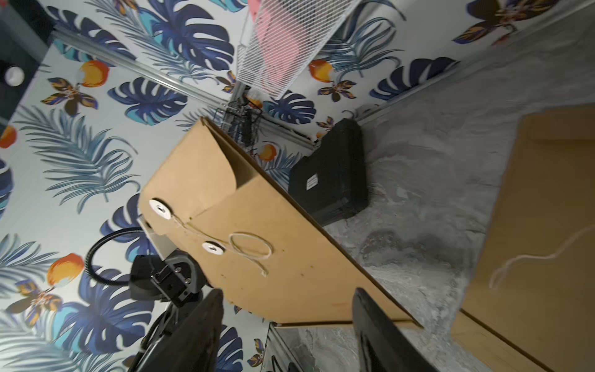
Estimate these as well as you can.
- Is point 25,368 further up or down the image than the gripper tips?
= Down
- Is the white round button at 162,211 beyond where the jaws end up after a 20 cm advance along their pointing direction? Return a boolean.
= False
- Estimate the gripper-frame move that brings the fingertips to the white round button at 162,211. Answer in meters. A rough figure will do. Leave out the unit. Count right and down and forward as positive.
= (-0.13, 0.03, 0.12)
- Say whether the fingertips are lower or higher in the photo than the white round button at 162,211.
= Lower
